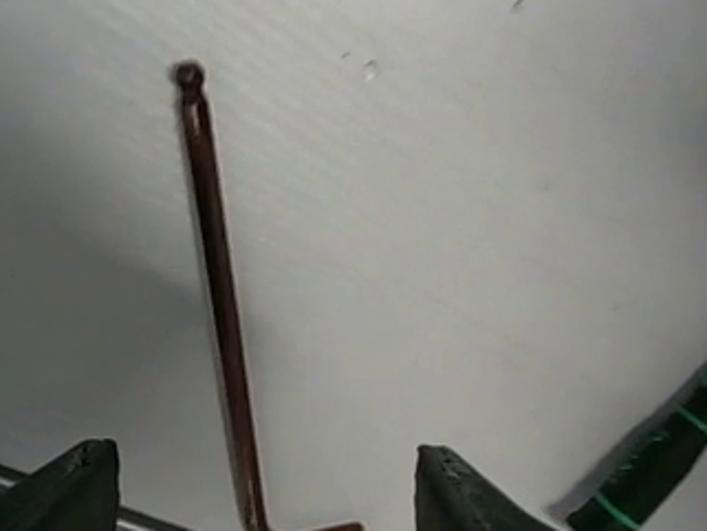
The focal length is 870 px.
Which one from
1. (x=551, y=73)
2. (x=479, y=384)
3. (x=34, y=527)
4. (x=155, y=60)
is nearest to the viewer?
(x=34, y=527)

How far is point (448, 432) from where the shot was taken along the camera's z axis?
249 millimetres

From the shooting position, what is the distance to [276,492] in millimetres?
244

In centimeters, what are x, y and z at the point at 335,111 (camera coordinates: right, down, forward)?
(-0.4, -3.4, 20.2)

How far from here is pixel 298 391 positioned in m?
0.231

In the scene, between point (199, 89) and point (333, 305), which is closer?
point (199, 89)

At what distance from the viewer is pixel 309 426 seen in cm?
23.7

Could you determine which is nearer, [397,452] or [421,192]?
[421,192]

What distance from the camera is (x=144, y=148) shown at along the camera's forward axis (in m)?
0.194

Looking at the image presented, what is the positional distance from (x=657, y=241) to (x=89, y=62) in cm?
15.1

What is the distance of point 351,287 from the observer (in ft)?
0.728

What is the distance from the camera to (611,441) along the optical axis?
0.266 m

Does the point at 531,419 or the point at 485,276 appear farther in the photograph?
the point at 531,419

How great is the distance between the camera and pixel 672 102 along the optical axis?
22.1 cm

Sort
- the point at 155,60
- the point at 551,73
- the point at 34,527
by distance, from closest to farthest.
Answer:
1. the point at 34,527
2. the point at 155,60
3. the point at 551,73

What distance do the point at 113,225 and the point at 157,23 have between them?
0.046 meters

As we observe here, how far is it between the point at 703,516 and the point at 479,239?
0.143 m

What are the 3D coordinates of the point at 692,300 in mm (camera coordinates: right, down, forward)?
(95, 10, 250)

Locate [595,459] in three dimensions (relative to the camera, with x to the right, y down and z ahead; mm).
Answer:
(75, 60, 268)

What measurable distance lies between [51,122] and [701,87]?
15.4cm

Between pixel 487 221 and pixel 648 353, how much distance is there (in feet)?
0.231

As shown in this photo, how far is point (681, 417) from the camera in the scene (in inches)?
10.29

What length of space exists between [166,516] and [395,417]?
7.2 cm
